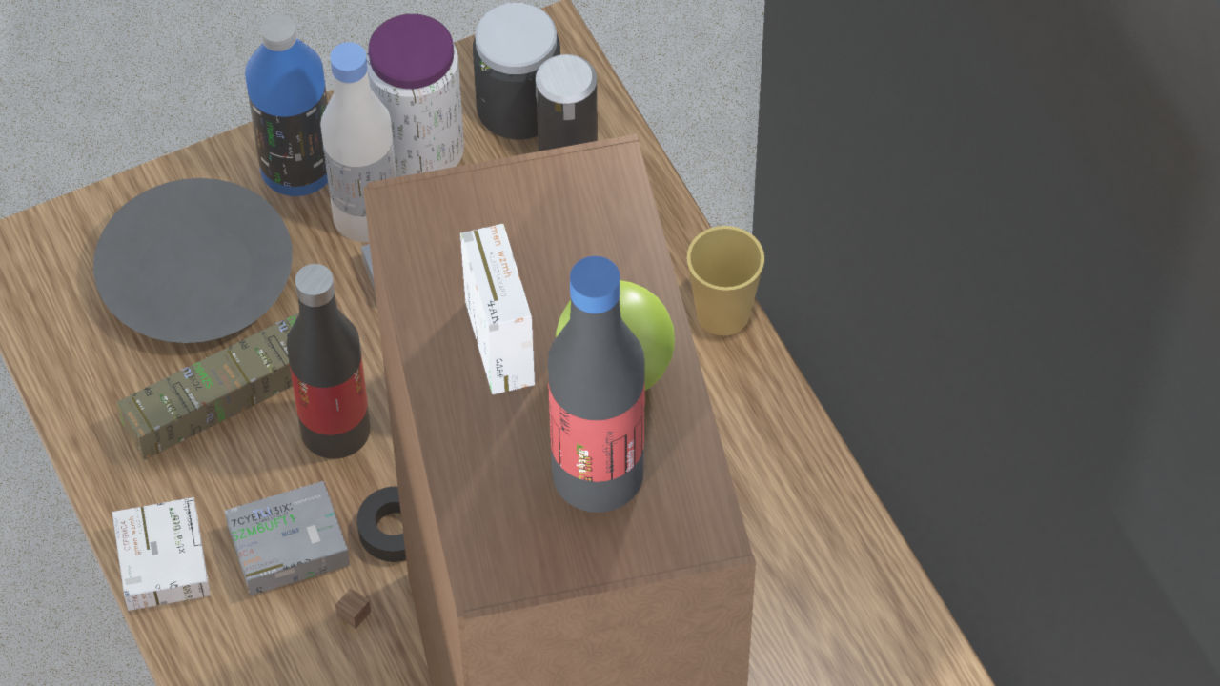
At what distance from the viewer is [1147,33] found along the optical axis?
2.501 metres

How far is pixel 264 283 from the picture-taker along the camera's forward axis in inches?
115.24

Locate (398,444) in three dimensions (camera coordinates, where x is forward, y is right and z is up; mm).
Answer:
(2501, -158, -76)

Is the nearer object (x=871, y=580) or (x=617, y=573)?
(x=617, y=573)

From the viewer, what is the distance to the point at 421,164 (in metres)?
2.968

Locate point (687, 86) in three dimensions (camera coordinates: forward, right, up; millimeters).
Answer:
(3938, 91, 302)

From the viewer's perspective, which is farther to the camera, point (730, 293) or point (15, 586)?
point (15, 586)

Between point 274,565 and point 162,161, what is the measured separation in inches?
17.68

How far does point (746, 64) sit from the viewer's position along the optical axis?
12.974 feet

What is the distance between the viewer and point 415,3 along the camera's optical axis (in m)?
4.006

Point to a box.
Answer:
(209, 391)

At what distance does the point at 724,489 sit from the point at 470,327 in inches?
8.29

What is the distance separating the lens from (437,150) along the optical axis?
2958 mm

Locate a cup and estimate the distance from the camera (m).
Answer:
[724,277], 2.915 m

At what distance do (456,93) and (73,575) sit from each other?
0.926 m

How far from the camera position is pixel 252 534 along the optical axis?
109.19 inches

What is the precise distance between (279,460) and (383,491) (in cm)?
10.2

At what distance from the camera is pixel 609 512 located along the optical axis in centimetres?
217.1

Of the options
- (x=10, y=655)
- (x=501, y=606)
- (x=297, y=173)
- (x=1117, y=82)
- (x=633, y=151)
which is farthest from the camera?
(x=10, y=655)
